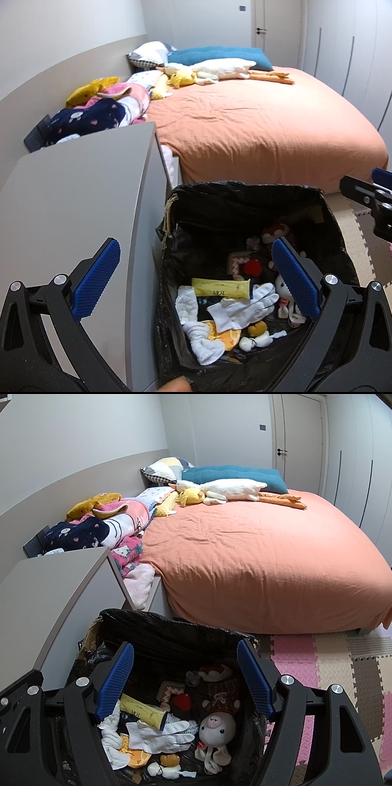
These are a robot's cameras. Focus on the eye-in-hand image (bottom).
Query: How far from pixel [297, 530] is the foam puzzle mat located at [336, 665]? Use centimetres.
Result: 83.7
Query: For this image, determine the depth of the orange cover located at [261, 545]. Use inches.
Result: 34.4
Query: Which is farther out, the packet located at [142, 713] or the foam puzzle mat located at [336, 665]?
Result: foam puzzle mat
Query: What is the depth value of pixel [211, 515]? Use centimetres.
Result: 115.4
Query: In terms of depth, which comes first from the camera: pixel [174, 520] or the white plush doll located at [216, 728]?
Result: white plush doll located at [216, 728]
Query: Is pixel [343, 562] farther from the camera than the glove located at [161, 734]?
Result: Yes
